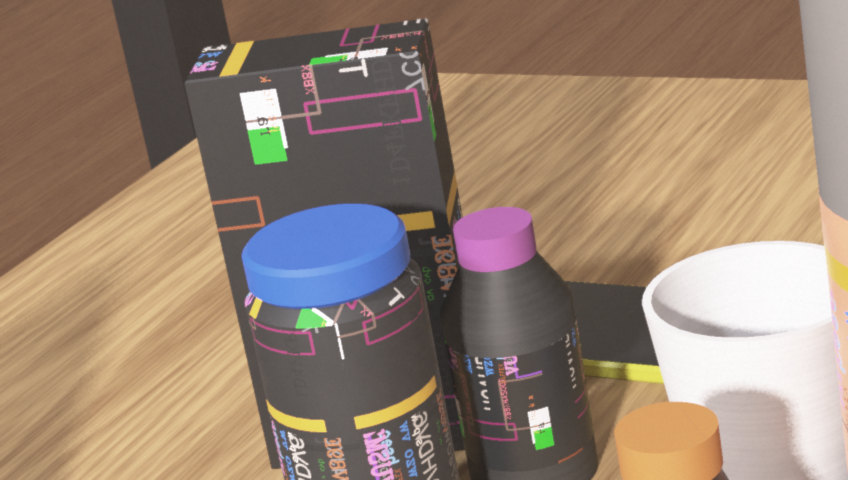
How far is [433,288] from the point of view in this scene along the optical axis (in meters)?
0.853

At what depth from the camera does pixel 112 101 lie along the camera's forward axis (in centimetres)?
351.1

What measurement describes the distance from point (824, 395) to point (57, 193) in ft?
8.306

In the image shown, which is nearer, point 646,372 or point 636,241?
point 646,372

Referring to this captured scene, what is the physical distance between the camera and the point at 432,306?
856 mm

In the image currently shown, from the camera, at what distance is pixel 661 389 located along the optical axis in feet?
2.958

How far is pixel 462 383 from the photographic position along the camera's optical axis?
826 millimetres

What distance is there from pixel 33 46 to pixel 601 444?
312.9 cm

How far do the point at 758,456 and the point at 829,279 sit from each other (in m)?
0.084

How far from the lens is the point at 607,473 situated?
84.6cm

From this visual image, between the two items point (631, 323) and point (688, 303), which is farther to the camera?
point (631, 323)

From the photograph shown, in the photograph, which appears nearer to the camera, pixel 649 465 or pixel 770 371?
pixel 649 465

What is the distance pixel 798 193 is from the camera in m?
1.061

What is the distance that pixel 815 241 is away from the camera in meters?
1.007

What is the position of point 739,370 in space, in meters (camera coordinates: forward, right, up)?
(0.719, 0.105, -0.043)

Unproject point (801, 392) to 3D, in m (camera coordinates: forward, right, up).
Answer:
(0.723, 0.126, -0.051)

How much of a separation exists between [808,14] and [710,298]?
0.169m
